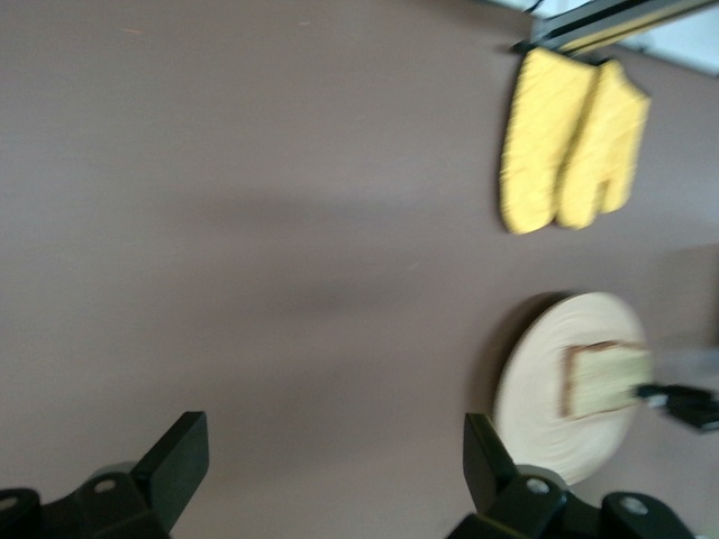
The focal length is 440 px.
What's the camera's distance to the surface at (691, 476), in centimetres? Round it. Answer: 92 cm
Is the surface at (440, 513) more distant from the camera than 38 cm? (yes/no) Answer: Yes
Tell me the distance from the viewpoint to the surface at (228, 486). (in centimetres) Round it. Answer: 46 cm
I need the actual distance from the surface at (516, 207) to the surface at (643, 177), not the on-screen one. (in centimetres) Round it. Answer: 30 cm
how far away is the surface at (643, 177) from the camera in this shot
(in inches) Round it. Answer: 28 in
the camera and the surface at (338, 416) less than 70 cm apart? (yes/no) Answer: Yes
